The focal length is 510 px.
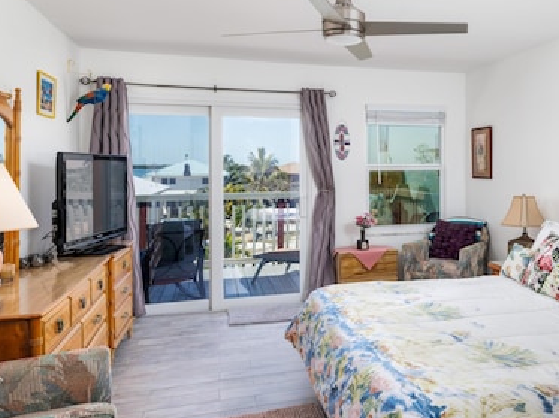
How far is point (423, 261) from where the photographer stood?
16.2 feet

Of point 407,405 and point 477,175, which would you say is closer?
point 407,405

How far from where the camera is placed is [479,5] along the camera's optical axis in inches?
132

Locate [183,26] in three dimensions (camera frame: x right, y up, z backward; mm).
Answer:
(-703, 1375, -4101)

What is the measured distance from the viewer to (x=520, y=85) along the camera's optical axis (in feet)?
15.0

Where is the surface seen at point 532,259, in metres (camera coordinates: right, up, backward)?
(1.68, -0.33, -3.18)

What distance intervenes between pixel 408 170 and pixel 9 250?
3937mm

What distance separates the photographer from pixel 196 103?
16.9ft

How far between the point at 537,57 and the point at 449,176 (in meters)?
1.68

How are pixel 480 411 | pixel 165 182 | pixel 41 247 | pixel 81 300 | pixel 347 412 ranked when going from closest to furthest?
pixel 480 411 < pixel 347 412 < pixel 81 300 < pixel 41 247 < pixel 165 182

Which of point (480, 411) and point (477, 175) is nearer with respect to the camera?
point (480, 411)

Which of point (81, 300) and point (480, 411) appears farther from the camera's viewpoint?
point (81, 300)

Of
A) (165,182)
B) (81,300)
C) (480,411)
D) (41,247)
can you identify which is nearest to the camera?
(480,411)

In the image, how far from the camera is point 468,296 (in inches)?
117

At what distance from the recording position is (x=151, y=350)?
415 centimetres

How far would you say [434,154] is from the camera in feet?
18.6

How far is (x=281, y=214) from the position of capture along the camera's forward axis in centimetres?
544

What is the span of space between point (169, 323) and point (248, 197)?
1455mm

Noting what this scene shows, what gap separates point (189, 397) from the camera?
3220 millimetres

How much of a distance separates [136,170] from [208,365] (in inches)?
85.8

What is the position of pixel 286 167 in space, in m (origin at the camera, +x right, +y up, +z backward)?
(0.09, 0.42, -5.41)

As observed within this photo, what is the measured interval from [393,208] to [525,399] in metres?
4.10

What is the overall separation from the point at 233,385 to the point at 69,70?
9.84 ft
